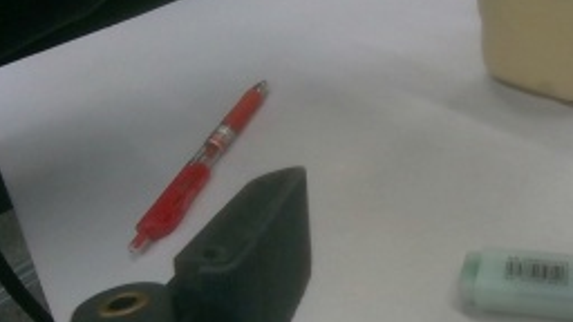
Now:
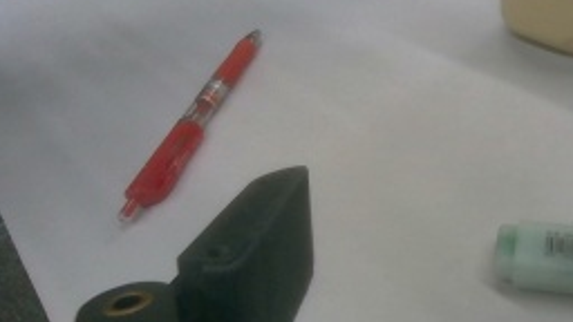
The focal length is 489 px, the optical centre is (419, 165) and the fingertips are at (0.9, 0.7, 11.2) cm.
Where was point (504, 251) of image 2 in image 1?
[468, 275]
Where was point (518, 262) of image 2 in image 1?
[479, 286]
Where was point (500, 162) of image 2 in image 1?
[475, 195]
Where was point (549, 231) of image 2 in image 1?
[510, 256]
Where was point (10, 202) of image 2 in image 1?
[35, 238]
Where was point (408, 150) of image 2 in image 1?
[393, 186]
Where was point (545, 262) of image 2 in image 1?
[504, 285]
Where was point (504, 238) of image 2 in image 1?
[469, 263]
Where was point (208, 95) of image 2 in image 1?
[216, 139]
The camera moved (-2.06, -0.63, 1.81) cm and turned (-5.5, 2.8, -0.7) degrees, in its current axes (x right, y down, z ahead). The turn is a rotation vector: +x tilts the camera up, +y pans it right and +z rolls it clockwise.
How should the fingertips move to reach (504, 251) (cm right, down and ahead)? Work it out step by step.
Same point in image 1: (468, 275)
Lens distortion: small
With the camera's turn undone = (468, 275) rotated by (5.5, -2.8, 0.7) degrees = (442, 227)
Parallax in x = 442 - 504 = -62 px
Pixels from centre = 442 - 419 = 23 px
Depth = (focal length * move right - pixels from centre * move ahead) / parallax = (489 * (-2.06) - 23 * 1.81) / (-62) = (-1007.34 - 41.63) / (-62) = -1048.97 / (-62) = 16.9 cm
Right of the camera = (x - centre x) * depth / focal length = (504 - 419) * 16.9 / 489 = 2.9 cm
Down from the camera = (y - centre y) * depth / focal length = (251 - 165) * 16.9 / 489 = 3.0 cm
From the fingertips = (right, down, depth) - fingertips = (2.9, 3.0, 16.9) - (0.9, 0.7, 11.2) = (2.0, 2.3, 5.7) cm
Between the fingers? no
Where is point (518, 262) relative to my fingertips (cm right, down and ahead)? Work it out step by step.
Same point in image 1: (479, 286)
Lens distortion: small
With the camera's turn undone = (479, 286) rotated by (5.5, -2.8, 0.7) degrees = (453, 237)
Parallax in x = 453 - 518 = -65 px
Pixels from centre = 453 - 419 = 34 px
Depth = (focal length * move right - pixels from centre * move ahead) / parallax = (489 * (-2.06) - 34 * 1.81) / (-65) = (-1007.34 - 61.54) / (-65) = -1068.88 / (-65) = 16.4 cm
Right of the camera = (x - centre x) * depth / focal length = (518 - 419) * 16.4 / 489 = 3.3 cm
Down from the camera = (y - centre y) * depth / focal length = (262 - 165) * 16.4 / 489 = 3.3 cm
From the fingertips = (right, down, depth) - fingertips = (3.3, 3.3, 16.4) - (0.9, 0.7, 11.2) = (2.4, 2.6, 5.2) cm
Between the fingers? no
